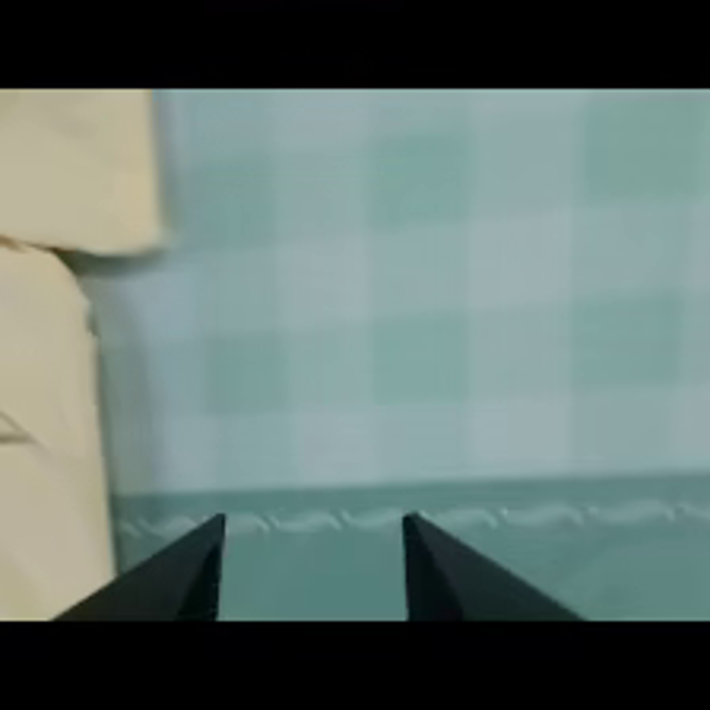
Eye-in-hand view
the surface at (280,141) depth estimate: 30.9 centimetres
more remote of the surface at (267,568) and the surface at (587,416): the surface at (267,568)
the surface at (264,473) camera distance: 35.0 centimetres
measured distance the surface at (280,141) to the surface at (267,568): 20.2 centimetres
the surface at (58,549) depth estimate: 36.9 centimetres
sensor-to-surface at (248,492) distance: 35.4 centimetres
